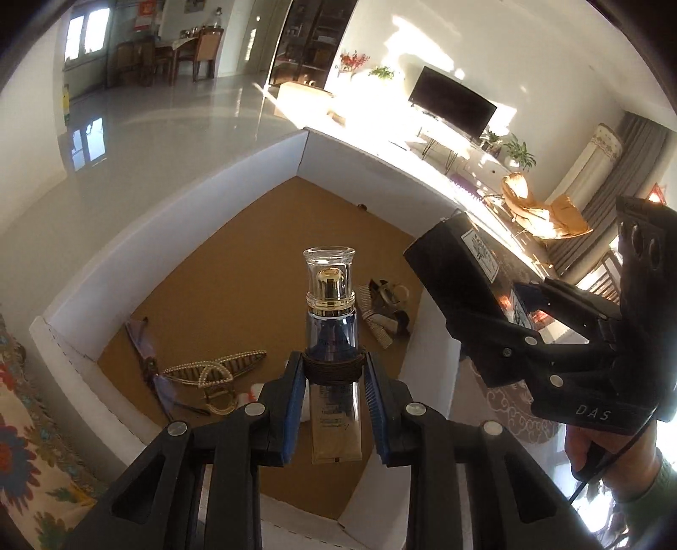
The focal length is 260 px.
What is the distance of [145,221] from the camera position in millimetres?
203

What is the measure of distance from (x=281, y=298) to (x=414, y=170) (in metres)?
2.330

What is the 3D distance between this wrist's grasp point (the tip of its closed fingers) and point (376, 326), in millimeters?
193

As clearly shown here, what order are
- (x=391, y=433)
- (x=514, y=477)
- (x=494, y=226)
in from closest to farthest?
(x=514, y=477), (x=391, y=433), (x=494, y=226)

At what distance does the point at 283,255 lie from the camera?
1.149 ft

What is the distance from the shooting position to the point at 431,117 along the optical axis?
2.188 metres

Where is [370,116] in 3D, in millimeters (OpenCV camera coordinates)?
(432, -1986, 2399)

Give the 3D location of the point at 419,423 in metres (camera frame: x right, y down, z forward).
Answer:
(0.029, 0.043, 0.075)

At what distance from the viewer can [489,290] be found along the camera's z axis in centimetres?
12.1

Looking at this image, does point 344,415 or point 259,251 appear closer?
point 344,415

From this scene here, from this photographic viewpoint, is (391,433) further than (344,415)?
No

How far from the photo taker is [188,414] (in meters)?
0.203

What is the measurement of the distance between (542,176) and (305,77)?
3015 mm

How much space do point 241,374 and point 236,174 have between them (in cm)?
25.0

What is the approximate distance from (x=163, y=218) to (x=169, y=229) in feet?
0.063

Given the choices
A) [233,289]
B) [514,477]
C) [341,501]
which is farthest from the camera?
[233,289]

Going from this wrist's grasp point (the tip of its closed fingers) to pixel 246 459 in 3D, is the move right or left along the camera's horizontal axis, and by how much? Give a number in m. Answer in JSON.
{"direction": "left", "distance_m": 0.023}

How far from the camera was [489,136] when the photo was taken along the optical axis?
210.7 centimetres

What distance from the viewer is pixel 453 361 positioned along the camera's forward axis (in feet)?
0.735

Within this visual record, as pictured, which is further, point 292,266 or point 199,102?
point 199,102

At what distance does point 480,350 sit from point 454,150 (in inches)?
115.98

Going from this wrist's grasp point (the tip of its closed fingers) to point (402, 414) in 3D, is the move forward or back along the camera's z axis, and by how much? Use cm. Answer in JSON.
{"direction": "back", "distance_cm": 4.7}

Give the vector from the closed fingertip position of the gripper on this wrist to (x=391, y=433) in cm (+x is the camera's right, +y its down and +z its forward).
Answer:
(2.0, 1.2, -5.3)

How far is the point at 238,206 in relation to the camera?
356 mm

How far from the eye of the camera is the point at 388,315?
334 mm

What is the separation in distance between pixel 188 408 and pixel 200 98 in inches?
135.39

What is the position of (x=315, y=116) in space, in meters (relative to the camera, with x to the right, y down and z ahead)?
(-0.184, -1.941, 2.372)
